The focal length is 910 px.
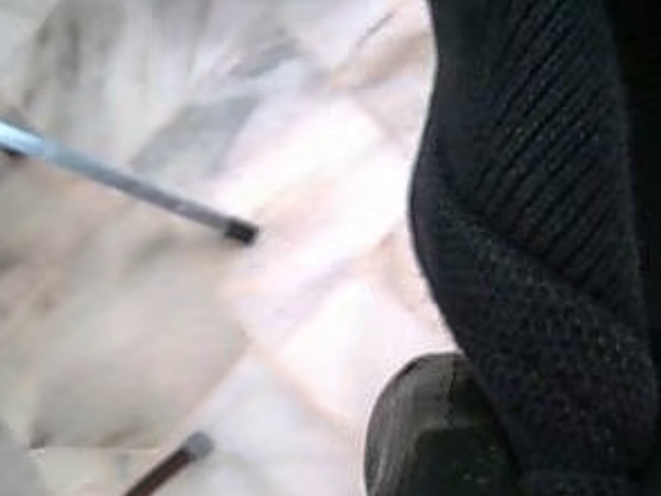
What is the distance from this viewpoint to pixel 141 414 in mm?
1085

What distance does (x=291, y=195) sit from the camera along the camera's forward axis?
1.068 meters

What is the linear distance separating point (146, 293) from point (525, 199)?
1.098 m

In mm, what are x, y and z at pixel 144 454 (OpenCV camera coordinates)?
(-211, 239, 1066)

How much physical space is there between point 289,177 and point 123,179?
179mm

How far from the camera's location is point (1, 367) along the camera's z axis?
1.228 m

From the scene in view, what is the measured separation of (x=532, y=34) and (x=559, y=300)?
0.062ft

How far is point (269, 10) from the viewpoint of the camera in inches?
46.20

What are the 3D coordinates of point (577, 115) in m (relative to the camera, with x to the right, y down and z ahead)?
(0.018, -0.010, 0.064)

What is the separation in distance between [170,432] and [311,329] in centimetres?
20.7

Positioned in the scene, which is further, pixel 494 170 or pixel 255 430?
pixel 255 430

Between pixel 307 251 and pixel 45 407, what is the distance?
0.398 metres

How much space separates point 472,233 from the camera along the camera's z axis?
0.219 feet

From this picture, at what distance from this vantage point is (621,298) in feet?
0.212

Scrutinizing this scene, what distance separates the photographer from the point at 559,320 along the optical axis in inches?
2.49

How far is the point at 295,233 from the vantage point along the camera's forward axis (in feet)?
3.443

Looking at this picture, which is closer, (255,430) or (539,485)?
(539,485)

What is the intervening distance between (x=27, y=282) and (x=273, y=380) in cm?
41.8

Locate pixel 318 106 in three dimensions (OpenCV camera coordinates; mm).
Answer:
(-11, -162, 1087)

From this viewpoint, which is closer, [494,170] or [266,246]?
[494,170]

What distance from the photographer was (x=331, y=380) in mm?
968
